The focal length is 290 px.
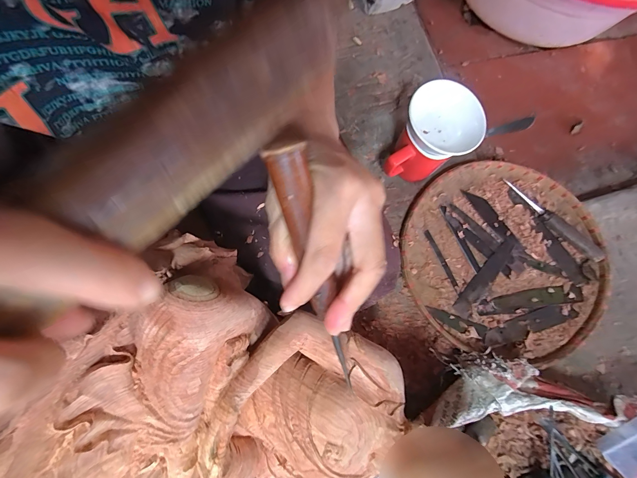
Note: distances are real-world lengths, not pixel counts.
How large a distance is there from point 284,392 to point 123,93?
0.836 ft

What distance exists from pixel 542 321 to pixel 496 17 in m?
0.578

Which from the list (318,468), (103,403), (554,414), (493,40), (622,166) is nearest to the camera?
(103,403)

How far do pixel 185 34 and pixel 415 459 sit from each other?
0.344 meters

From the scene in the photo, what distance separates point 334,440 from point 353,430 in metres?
0.016

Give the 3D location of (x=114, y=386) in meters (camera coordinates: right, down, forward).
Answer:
(-0.115, 0.083, 0.165)

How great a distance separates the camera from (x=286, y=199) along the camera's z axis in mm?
149

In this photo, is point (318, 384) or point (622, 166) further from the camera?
point (622, 166)

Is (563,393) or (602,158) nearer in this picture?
(563,393)

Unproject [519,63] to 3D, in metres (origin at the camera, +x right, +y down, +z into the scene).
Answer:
(0.410, -0.359, 0.600)

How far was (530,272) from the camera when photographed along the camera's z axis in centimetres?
43.2

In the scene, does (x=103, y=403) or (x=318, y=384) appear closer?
(x=103, y=403)

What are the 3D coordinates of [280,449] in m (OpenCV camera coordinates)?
(-0.029, 0.163, 0.227)

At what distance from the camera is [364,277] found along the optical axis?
0.167 meters

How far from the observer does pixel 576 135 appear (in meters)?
0.545

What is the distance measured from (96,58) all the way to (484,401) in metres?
0.453

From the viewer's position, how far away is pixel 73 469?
15.9 cm

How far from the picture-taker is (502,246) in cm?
43.9

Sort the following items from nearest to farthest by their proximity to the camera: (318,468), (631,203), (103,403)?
(103,403)
(318,468)
(631,203)

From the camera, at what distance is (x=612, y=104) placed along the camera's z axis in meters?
0.572

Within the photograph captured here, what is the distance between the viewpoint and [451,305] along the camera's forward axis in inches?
16.28

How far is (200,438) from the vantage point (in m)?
0.191

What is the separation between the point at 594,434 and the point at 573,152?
17.97 inches
